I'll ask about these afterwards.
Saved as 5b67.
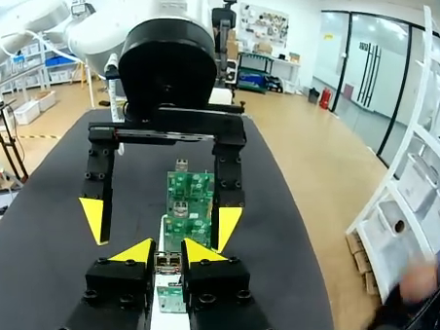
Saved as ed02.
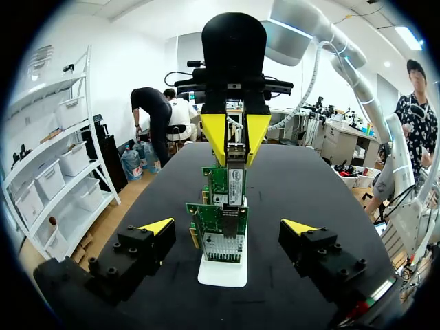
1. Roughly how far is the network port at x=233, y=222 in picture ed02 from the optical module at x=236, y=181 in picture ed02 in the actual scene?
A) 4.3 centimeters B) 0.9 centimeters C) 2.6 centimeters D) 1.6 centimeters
A
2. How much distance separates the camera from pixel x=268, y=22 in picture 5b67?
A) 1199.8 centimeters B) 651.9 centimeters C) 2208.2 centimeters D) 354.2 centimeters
D
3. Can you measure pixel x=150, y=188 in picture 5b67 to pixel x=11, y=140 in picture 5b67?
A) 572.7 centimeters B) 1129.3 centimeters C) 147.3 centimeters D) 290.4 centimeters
C
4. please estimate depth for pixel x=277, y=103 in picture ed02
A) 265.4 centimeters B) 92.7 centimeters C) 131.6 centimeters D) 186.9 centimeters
A
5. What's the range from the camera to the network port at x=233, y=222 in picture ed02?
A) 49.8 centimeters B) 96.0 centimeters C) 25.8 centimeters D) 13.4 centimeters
D
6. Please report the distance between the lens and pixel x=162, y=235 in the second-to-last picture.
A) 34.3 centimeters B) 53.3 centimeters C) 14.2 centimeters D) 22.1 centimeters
A
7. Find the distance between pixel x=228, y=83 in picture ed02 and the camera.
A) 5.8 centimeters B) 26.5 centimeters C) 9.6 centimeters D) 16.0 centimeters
D
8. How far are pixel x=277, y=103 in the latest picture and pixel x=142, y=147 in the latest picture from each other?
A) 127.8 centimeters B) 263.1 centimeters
B
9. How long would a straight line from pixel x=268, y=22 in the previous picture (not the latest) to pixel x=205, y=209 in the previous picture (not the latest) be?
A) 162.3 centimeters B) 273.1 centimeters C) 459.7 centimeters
C
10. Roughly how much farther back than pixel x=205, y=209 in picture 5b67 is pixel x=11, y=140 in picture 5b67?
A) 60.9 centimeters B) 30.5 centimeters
A
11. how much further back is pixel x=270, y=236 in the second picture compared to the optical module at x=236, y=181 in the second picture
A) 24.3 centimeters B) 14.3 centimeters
B
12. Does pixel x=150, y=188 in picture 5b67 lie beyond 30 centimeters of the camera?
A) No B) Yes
B
